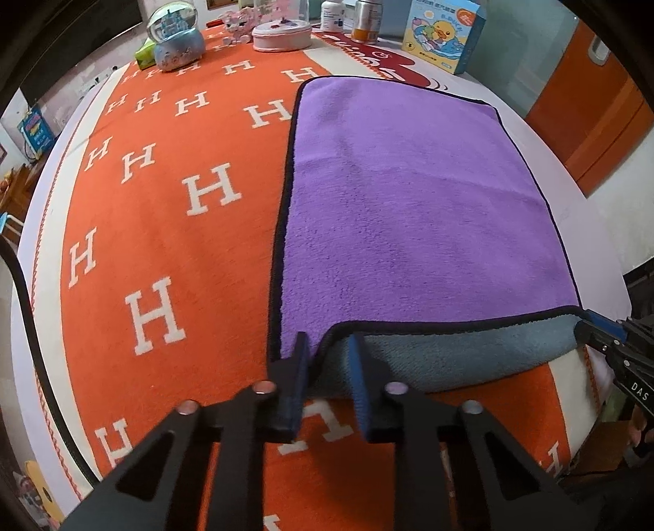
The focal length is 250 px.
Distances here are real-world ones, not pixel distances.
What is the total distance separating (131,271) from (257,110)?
0.656ft

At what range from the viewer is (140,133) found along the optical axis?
0.686ft

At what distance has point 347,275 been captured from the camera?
0.152m

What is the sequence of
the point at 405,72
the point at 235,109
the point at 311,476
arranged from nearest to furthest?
the point at 311,476 < the point at 235,109 < the point at 405,72

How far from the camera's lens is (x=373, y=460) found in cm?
11.9

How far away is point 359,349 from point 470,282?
107mm

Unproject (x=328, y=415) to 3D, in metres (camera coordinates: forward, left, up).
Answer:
(0.127, -0.002, -0.079)

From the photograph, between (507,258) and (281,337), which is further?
(507,258)

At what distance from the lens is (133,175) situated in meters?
0.184

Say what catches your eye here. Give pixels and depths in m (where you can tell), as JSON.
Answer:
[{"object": "blue duck carton", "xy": [445, 32]}, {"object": "purple towel", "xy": [413, 204], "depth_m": 0.175}, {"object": "pink domed box", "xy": [282, 32]}, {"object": "orange H-patterned tablecloth", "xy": [171, 228], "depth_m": 0.164}, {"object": "snow globe", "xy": [176, 41]}]

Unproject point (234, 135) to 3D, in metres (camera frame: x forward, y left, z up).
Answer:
(0.202, 0.087, 0.134)

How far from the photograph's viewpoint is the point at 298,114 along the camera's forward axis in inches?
8.14

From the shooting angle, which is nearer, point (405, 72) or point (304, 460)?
point (304, 460)

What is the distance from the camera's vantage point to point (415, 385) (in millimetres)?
127

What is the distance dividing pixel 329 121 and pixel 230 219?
0.130 m

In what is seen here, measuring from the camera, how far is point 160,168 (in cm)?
18.6

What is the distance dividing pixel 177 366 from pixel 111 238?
13.3 centimetres

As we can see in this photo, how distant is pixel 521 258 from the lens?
0.167 m
